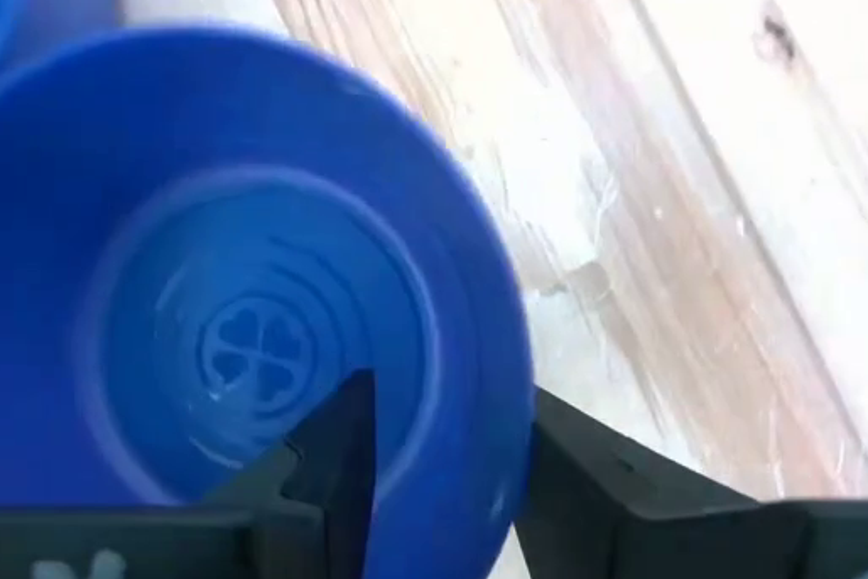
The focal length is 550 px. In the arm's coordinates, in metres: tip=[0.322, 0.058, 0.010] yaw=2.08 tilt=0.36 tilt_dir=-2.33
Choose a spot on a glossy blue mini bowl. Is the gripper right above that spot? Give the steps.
Glossy blue mini bowl: at (188, 237)
Where the gripper would land: (434, 382)
Error right in the picture: about -0.056 m
Error up in the picture: about 0.030 m
Picture right, in the arm's axes = (cos(yaw), sin(yaw)) = (cos(2.08), sin(2.08)) = (-0.487, 0.873)
Picture up, in the arm's axes = (-sin(yaw), cos(yaw)) = (-0.873, -0.487)
Move = error right * picture right + error up * picture up = -0.056 * (-0.487, 0.873) + 0.030 * (-0.873, -0.487) = (0.001, -0.063) m
Goal = tip + move = (0.322, 0.058) + (0.001, -0.063) = (0.323, -0.005) m
Distance to move = sqrt(0.001^2 + (-0.063)^2) = 0.063 m
Lined up (within 0.02 m)? 0.063 >= 0.02, so no
